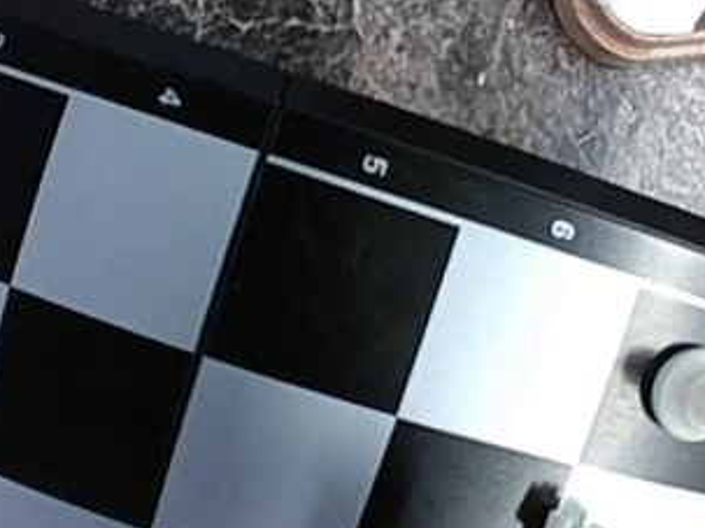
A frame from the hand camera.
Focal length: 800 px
- the spot at x=336, y=103 distance from viewpoint: 12.1 centimeters
- the spot at x=587, y=340 depth (from camera): 12.6 centimeters
- the spot at x=371, y=157 observed depth: 12.1 centimeters
- straight-line distance the spot at x=294, y=177 to the spot at x=615, y=19: 5.9 centimeters
- measured depth of the spot at x=436, y=168: 12.2 centimeters
- viewer distance to the spot at x=257, y=219: 12.1 centimeters
- estimated depth of the spot at x=294, y=177: 12.1 centimeters
